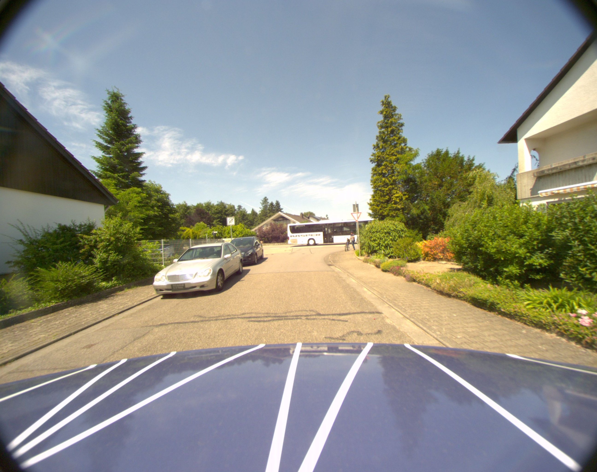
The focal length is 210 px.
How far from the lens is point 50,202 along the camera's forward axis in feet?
24.4

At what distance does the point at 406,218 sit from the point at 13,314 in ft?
61.4

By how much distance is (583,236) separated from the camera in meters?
3.43

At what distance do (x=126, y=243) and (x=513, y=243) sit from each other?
10863 millimetres

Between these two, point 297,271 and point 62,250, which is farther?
point 297,271

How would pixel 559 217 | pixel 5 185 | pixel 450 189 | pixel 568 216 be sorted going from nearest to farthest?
pixel 568 216, pixel 559 217, pixel 5 185, pixel 450 189

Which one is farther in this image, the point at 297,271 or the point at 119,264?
the point at 297,271

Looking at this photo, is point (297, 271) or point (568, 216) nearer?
point (568, 216)

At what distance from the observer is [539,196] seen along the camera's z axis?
908 centimetres

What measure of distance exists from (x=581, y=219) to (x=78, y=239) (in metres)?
11.9

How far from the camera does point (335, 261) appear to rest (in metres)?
12.2

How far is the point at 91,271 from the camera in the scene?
618cm

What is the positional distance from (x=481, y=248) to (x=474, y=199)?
32.5 ft

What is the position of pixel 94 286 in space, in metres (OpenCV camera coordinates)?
(-5.73, 1.35, 5.84)

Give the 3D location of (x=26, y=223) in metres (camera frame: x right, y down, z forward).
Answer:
(-8.79, -0.47, 6.75)

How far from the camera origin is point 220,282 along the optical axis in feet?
20.9

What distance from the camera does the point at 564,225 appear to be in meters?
3.74

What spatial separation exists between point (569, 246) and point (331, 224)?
23.5 metres

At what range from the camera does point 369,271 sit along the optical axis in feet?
28.4

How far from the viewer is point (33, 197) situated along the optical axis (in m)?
6.90

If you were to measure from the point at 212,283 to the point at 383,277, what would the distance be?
5.71 m

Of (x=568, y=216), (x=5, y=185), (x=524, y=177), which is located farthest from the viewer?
(x=524, y=177)

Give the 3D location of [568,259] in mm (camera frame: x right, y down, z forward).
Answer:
(4735, 369, 3693)
